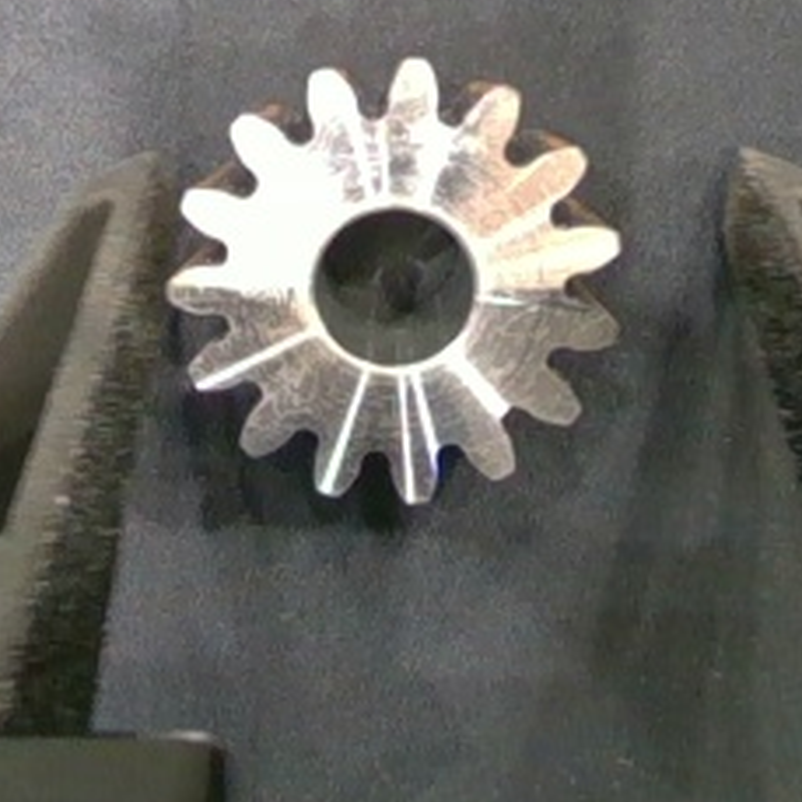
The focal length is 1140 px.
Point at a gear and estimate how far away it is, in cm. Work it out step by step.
Pixel: (401, 306)
Edge pixels: (180, 272), (579, 288)
Size in pixels = sqrt((579 - 180)^2 + (288 - 272)^2) = 399 px
Physical size: about 3.7 cm
Distance from the camera = focal length * physical size / size in pixels = 1140 * 3.7 / 399 = 10.6 cm
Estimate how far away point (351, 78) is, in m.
0.13
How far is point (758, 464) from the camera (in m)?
0.13
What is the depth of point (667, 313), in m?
0.13
